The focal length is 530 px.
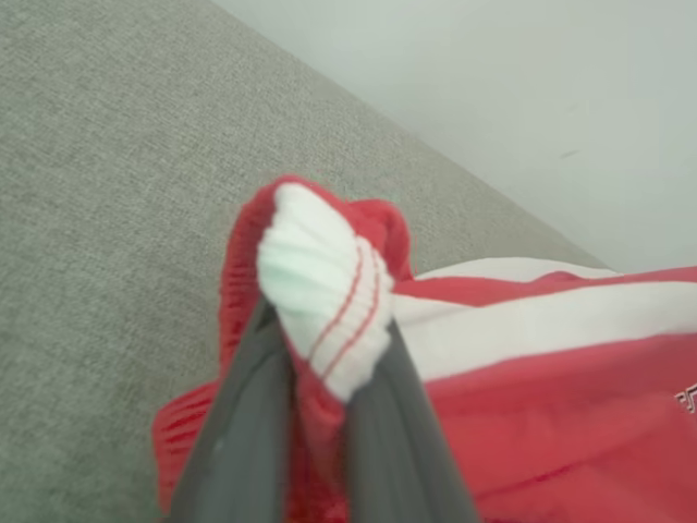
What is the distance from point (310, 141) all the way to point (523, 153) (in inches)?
11.71

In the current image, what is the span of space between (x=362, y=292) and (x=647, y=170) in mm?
491

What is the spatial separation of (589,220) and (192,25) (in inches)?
16.46

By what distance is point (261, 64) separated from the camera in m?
0.262

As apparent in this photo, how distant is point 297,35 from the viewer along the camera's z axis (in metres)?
0.419

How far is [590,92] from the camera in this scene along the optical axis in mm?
437

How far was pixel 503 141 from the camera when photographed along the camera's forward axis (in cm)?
47.0

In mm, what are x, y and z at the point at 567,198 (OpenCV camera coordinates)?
(206, -59, 504)

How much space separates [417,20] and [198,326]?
354 millimetres

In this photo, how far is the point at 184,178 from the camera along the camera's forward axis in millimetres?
167

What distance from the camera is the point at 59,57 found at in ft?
0.541

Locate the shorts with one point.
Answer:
(594, 399)

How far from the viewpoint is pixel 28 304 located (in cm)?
11.3

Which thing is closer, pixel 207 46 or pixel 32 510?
pixel 32 510

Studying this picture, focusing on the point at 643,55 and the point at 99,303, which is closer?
the point at 99,303

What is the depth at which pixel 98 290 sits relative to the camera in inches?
4.91

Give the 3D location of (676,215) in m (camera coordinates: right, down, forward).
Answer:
(0.308, -0.044, 0.507)

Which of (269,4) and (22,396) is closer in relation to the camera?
(22,396)
